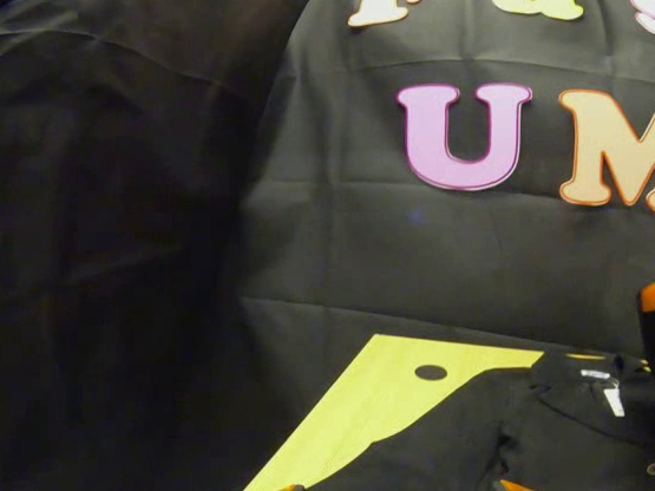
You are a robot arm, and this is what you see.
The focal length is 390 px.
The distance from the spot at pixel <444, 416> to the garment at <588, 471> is 195 millimetres.
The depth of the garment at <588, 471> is 236 millimetres.
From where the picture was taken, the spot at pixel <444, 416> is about 393 millimetres away.
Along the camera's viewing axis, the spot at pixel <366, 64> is 918 millimetres out.
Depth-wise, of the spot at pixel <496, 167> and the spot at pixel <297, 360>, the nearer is the spot at pixel <496, 167>.
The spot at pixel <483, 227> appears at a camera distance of 794 millimetres.
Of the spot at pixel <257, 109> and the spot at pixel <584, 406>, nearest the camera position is the spot at pixel <584, 406>.
